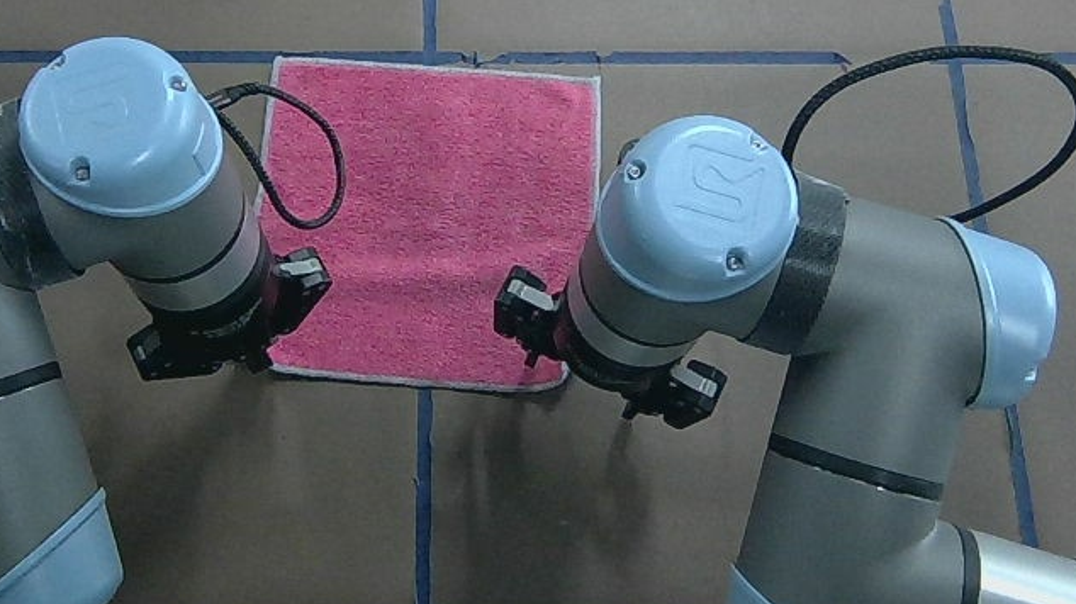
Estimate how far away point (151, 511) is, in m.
0.79
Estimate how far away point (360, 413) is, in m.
0.80
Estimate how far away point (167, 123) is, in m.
0.49
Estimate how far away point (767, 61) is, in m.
0.90
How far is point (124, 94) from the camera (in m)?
0.49
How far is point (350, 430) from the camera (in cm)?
79.8
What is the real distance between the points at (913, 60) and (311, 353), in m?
0.50
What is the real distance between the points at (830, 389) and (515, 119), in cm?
41.5
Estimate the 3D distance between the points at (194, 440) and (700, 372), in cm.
33.9
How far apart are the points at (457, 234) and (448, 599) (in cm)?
24.6
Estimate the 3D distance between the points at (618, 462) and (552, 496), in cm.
5.0
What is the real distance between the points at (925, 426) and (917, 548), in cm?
5.1
